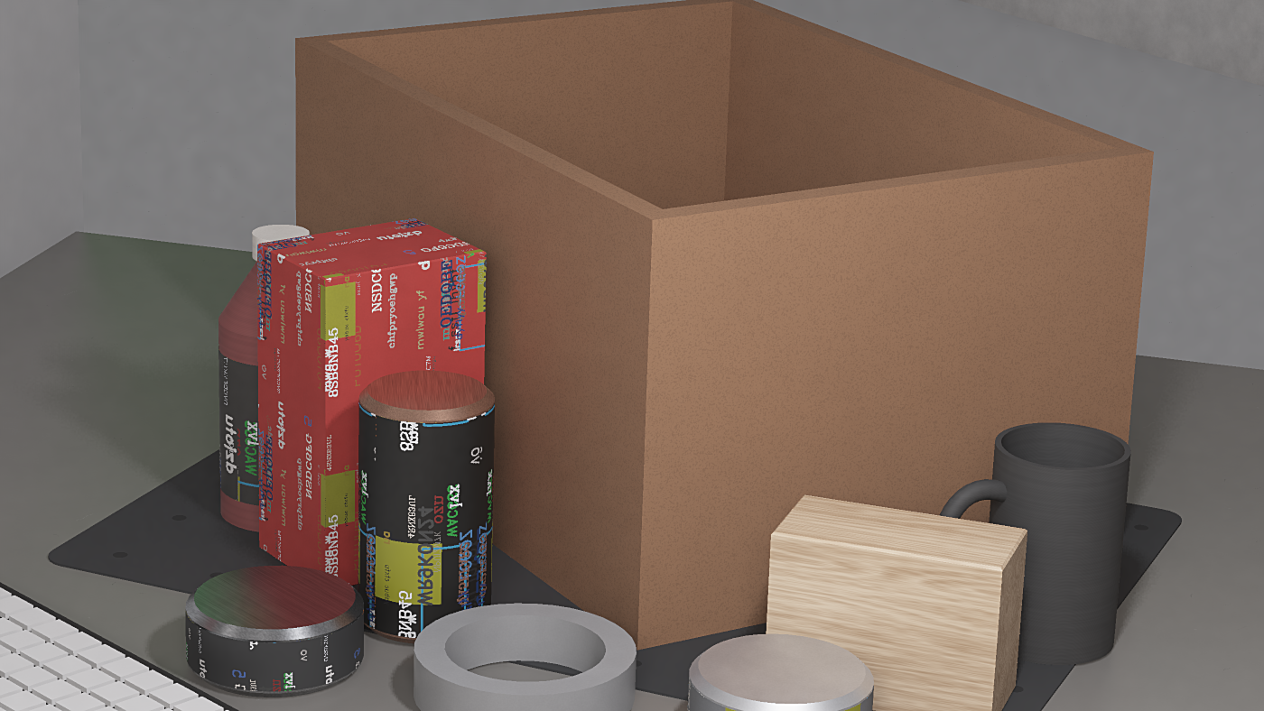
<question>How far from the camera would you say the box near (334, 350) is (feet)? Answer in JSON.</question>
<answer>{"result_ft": 5}</answer>
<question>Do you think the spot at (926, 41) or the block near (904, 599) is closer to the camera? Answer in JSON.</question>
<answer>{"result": "block near (904, 599)"}</answer>
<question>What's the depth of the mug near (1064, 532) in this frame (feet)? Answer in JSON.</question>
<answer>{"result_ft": 5}</answer>
